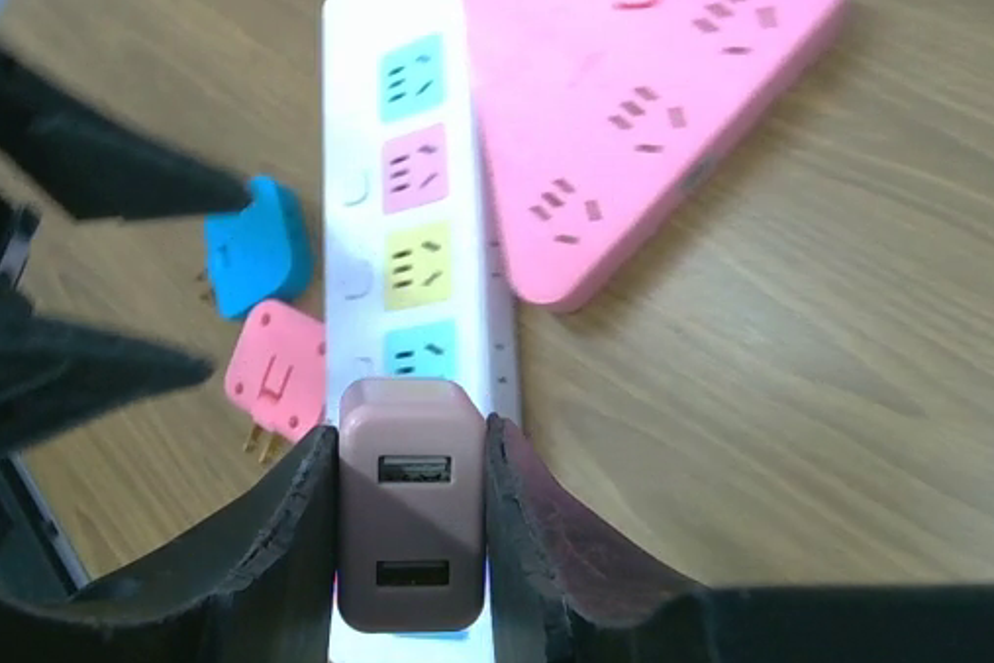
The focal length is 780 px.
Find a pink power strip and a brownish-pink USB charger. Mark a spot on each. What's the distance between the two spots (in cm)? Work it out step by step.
Pink power strip: pixel (624, 67), depth ≈ 27.1 cm
Brownish-pink USB charger: pixel (410, 432), depth ≈ 12.7 cm
Gap across the image ≈ 13.0 cm
Depth gap = 27.1 - 12.7 = 14.4 cm
Straight-line distance = √(gap across the image² + depth gap²) = √(13.0² + 14.4²) = 19.4 cm
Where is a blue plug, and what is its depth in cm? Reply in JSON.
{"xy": [257, 246], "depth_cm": 38.5}
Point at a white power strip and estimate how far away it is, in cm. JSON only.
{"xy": [420, 303], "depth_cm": 30.8}
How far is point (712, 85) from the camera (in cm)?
25.8
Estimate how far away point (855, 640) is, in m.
0.03
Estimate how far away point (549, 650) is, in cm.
5.8
